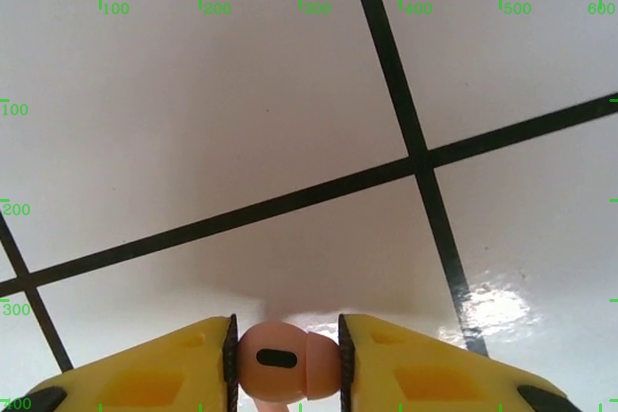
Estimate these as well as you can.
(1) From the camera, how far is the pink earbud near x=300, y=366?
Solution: about 3.6 inches
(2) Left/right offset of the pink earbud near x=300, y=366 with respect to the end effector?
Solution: right by 0.1 inches
